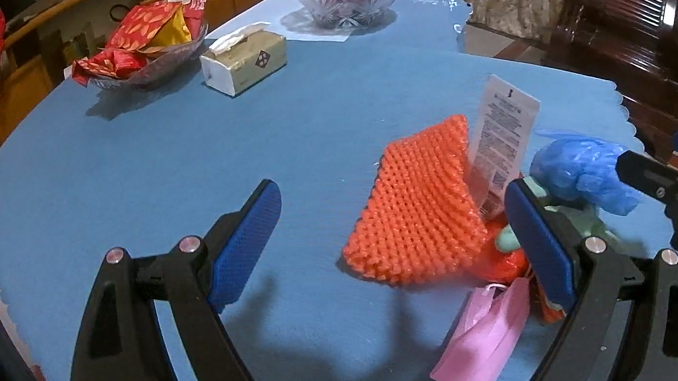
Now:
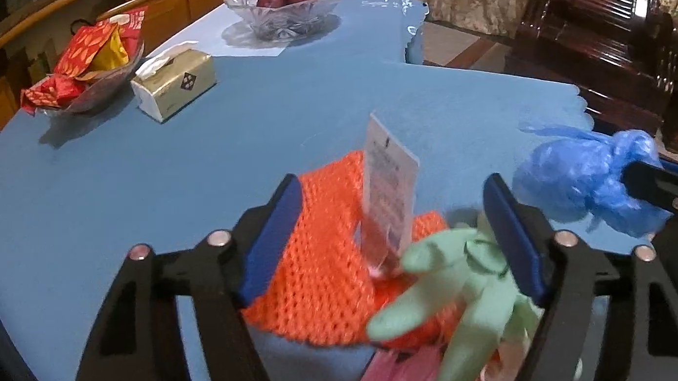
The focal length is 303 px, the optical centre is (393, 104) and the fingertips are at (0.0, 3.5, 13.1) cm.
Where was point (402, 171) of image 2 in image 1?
[523, 114]
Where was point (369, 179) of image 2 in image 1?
[481, 130]
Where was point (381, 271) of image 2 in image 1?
[482, 214]
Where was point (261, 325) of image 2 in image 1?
[372, 269]
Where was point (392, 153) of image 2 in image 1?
[516, 100]
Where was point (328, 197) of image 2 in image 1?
[430, 154]
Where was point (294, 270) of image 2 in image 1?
[399, 219]
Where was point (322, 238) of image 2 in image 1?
[427, 189]
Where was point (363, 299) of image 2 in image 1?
[480, 228]
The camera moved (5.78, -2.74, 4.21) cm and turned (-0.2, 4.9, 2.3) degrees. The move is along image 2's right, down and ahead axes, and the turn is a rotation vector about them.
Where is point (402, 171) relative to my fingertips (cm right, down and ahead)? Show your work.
Match in image 1: (523, 114)
Lens distortion: too large to triangulate
Depth ≈ 13.1 cm
Right of the camera = (x - centre x) × depth / focal length = (402 - 393) × 13.1 / 303 = 0.4 cm
Down from the camera = (y - centre y) × depth / focal length = (171 - 104) × 13.1 / 303 = 2.9 cm
Offset = (right, down, depth) - fingertips = (0.4, 2.9, 13.1) - (0.0, 3.5, 13.1) = (0.4, -0.6, 0.0) cm
Between the fingers? yes
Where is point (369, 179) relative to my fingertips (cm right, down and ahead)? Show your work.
Match in image 1: (481, 130)
Lens distortion: small
Without the rotation = (481, 130) rotated by (0.2, -4.9, -2.3) degrees = (454, 125)
Disparity in x = 454 - 369 = 85 px
Pixels from centre = 454 - 393 = 61 px
Depth = (focal length × move right - pixels from centre × move ahead) / disparity = (303 × 5.78 - 61 × 4.21) / 85 = (1751.34 - 256.81) / 85 = 1494.53 / 85 = 17.6 cm
Right of the camera ≈ -1.4 cm
Down from the camera ≈ 4.5 cm
Offset = (right, down, depth) - fingertips = (-1.4, 4.5, 17.6) - (0.0, 3.5, 13.1) = (-1.4, 1.0, 4.5) cm
Between the fingers? no
